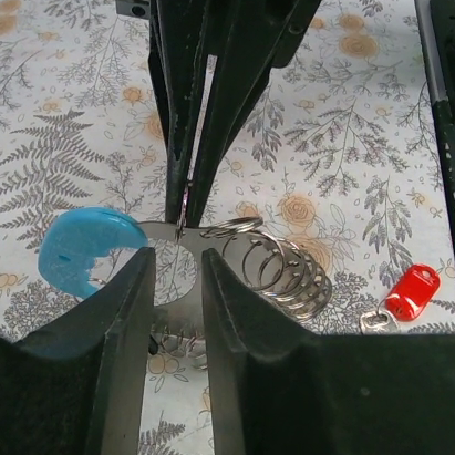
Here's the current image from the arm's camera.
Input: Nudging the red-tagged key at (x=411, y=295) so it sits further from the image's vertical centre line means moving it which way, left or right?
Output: right
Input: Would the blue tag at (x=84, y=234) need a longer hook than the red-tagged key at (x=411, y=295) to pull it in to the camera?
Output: no
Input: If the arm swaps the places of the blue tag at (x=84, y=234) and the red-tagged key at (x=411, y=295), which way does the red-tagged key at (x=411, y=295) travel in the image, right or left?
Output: left
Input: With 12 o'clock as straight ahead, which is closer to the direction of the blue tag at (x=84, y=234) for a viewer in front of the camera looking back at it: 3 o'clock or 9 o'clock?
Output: 3 o'clock
